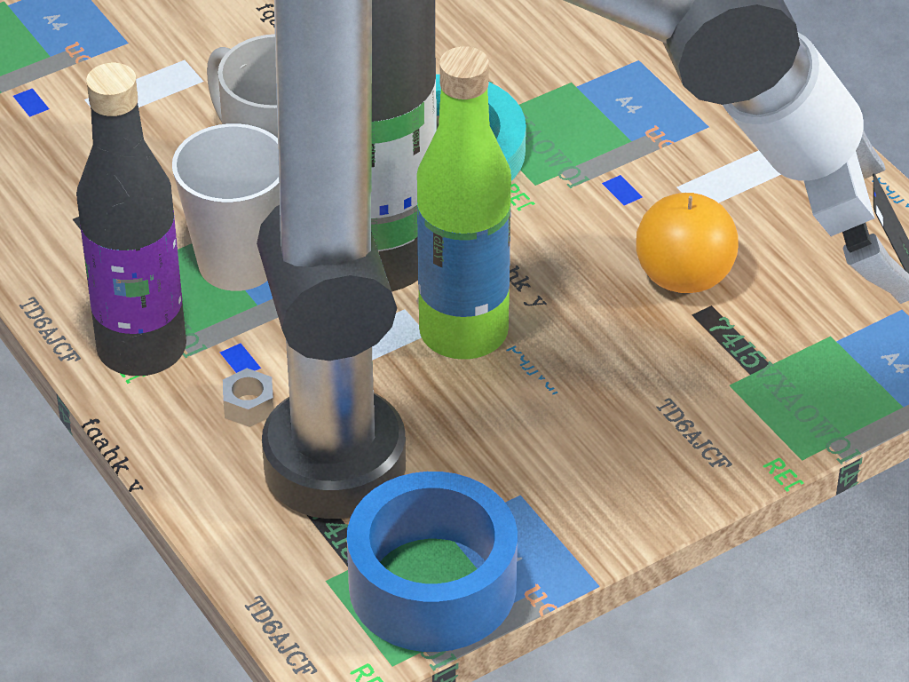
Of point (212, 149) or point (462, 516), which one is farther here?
point (212, 149)

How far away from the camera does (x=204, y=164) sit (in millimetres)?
1919

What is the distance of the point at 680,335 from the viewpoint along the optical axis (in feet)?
6.24

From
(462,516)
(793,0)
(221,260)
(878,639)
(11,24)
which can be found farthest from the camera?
(793,0)

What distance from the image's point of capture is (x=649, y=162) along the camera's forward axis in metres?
2.02

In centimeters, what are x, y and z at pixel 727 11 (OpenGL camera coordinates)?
(14.6, 17.6, -152.2)

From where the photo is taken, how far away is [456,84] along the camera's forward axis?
5.695 feet

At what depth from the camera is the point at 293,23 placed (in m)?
1.53

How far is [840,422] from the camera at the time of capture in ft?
6.06

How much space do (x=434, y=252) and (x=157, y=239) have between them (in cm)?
17.7

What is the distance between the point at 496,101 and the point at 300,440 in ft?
1.21

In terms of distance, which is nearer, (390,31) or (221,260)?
(390,31)

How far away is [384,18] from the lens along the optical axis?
1.76 m

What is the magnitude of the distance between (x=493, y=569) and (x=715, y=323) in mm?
299

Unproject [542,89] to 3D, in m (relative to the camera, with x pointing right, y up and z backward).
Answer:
(0.064, 0.184, -2.077)

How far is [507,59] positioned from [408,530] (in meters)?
0.47

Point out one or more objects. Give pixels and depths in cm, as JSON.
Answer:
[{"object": "cup", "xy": [228, 200], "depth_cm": 185.7}, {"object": "bottle", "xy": [463, 218], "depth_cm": 179.4}]

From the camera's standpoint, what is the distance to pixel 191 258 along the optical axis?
1.95 meters
